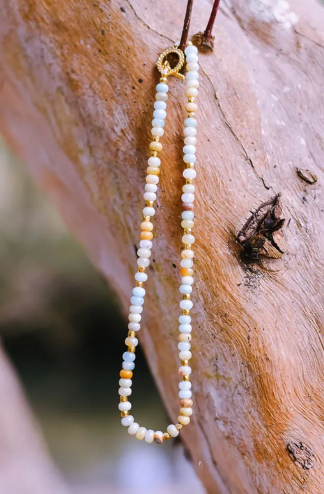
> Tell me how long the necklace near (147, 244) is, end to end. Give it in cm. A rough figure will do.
21 cm
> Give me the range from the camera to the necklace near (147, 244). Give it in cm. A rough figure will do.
35 cm
